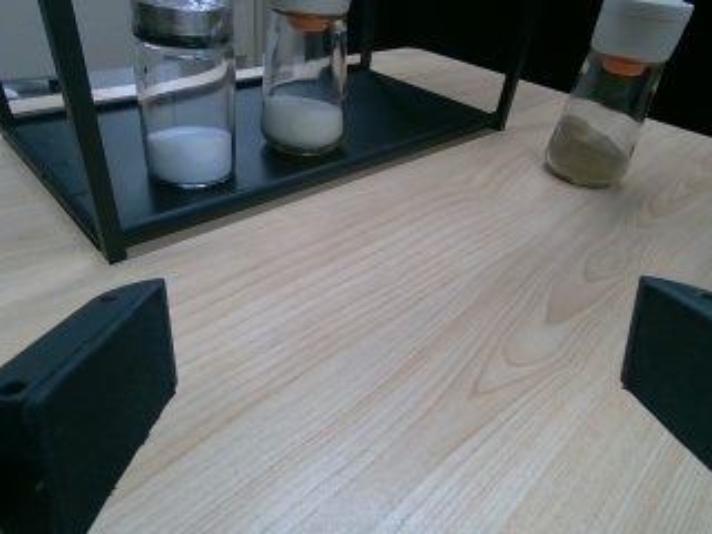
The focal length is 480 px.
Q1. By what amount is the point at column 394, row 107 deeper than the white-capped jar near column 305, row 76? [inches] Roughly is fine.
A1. Around 6 inches.

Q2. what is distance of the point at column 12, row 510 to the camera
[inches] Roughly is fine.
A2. Around 2 inches.

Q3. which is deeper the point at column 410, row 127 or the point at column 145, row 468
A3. The point at column 410, row 127.

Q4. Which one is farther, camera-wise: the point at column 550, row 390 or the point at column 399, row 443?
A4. The point at column 550, row 390.

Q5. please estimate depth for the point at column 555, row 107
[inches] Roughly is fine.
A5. Around 23 inches.

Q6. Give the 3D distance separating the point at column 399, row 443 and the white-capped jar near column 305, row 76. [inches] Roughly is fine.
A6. Around 11 inches.

